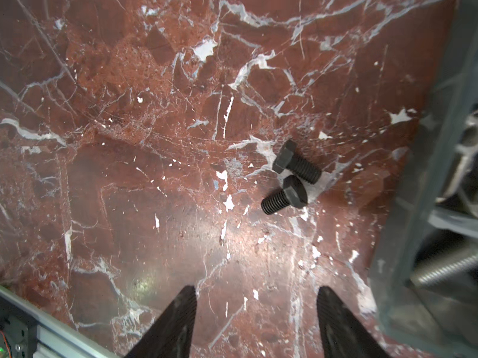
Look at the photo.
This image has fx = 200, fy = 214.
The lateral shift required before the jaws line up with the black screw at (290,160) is 2 centimetres right.
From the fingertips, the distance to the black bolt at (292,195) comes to 7 centimetres.
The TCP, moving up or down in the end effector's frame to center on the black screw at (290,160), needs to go 4 centimetres up.
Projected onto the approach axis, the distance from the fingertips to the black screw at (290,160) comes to 7 centimetres.
